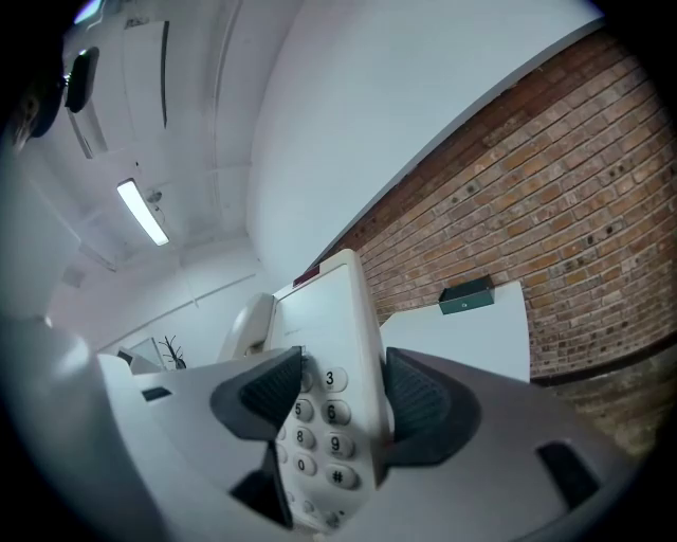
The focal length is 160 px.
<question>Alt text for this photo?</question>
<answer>A wrist camera view of a gripper at a white push-button telephone in a room with a brick wall.</answer>
<question>How much is the distance from point (381, 265) to the table at (465, 340) in m? Roughly is fine. Just the number.</question>
<answer>0.7</answer>
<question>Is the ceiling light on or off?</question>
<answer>It's on.</answer>
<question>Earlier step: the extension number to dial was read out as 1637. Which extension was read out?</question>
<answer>The extension read out was 1637.</answer>
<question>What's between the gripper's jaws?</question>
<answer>A white telephone with a numbered keypad is between the jaws.</answer>
<question>am i right that point (454, 245) is further from camera than the table at (465, 340)</question>
<answer>Yep.</answer>
<question>Is it point (381, 265) or point (298, 240) that's farther from the camera?</question>
<answer>point (298, 240)</answer>
<question>depth from camera for point (384, 272)
Give it in m. Roughly is fine. Just the number.</question>
<answer>1.1</answer>
